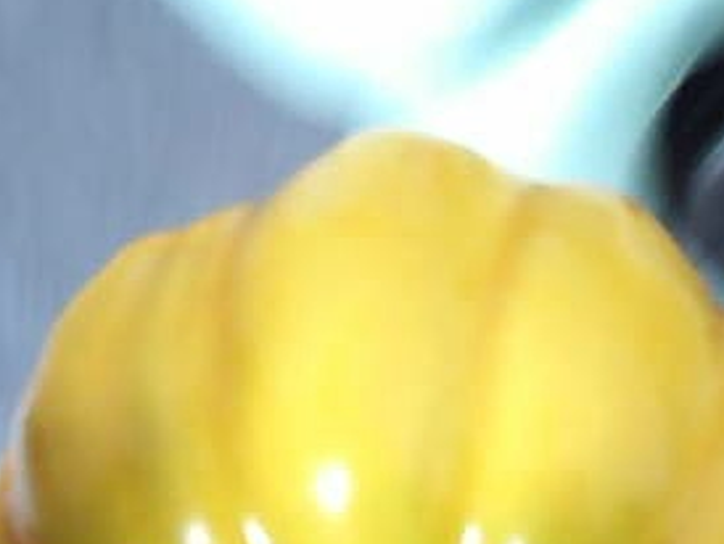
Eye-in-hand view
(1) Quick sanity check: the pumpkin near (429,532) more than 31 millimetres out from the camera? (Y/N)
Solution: Y
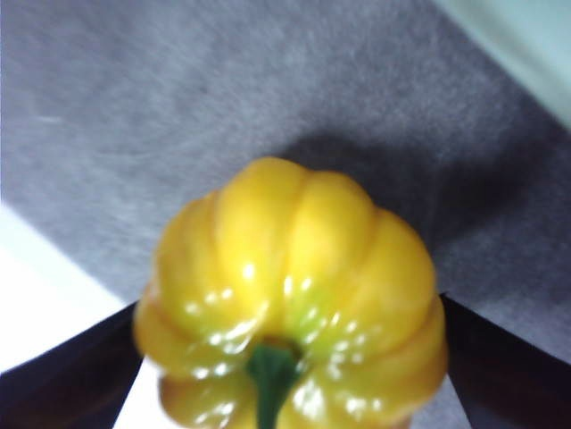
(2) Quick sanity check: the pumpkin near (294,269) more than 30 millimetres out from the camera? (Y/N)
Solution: Y
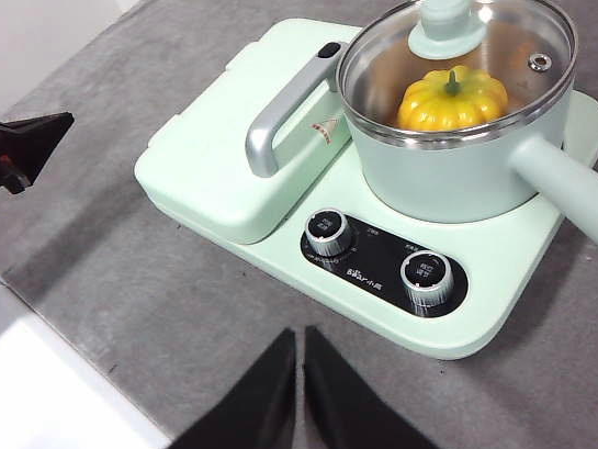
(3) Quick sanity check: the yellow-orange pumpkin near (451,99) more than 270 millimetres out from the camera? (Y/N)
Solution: Y
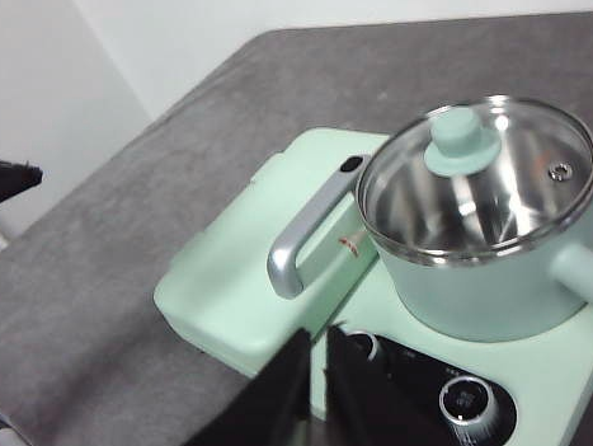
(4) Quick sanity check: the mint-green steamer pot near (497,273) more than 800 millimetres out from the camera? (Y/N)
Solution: N
